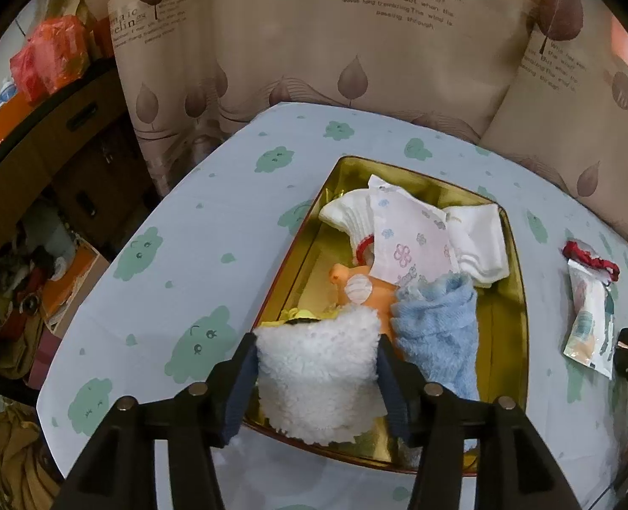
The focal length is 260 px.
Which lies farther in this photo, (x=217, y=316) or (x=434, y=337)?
(x=217, y=316)

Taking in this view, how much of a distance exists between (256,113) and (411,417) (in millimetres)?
559

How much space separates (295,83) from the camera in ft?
1.369

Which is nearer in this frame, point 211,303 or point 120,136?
point 211,303

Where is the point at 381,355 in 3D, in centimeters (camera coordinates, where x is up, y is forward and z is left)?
(-4.1, 9.7, -2.7)

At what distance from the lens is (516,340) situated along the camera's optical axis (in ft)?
0.447

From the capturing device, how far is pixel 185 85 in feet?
1.433

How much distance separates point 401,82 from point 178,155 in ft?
1.717

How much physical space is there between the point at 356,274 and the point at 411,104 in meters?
0.371

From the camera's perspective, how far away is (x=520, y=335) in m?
0.134

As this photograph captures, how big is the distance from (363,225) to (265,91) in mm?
425

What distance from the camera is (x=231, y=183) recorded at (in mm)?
285

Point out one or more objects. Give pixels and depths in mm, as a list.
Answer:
- fluffy white cloth (319,369): 98 mm
- gold-lined tin box (511,280): 169 mm

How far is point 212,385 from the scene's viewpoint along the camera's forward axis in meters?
0.074

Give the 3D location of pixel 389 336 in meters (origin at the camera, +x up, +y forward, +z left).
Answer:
(-0.044, 0.133, -0.041)

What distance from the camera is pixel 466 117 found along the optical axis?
1.146ft

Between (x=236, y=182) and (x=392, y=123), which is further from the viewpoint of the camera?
(x=392, y=123)

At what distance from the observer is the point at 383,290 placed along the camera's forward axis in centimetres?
15.1
